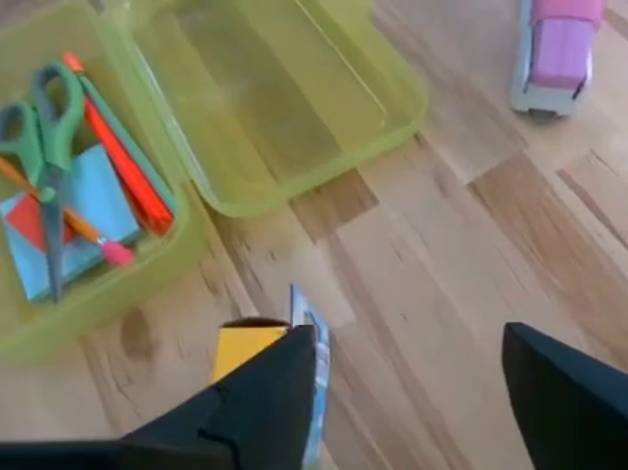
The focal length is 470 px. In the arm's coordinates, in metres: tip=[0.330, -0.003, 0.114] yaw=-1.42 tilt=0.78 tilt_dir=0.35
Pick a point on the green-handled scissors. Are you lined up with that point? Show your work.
Green-handled scissors: pixel (32, 132)
Going straight down, the gripper lands at: (445, 405)
Error right in the image ≈ -0.249 m
Error up in the image ≈ 0.165 m
Image right, in the arm's axes = (cos(yaw), sin(yaw)) = (cos(-1.42), sin(-1.42)) = (0.150, -0.989)
Image up, in the arm's axes = (-sin(yaw), cos(yaw)) = (0.989, 0.150)
Move = error right · image right + error up · image up = -0.249 · (0.150, -0.989) + 0.165 · (0.989, 0.150) = (0.126, 0.271) m
New position = tip + move = (0.330, -0.003) + (0.126, 0.271) = (0.456, 0.268) m
Distance to move = √(0.126² + 0.271²) = 0.299 m
Lined up (within 0.02 m)? 0.299 ≥ 0.02, so no
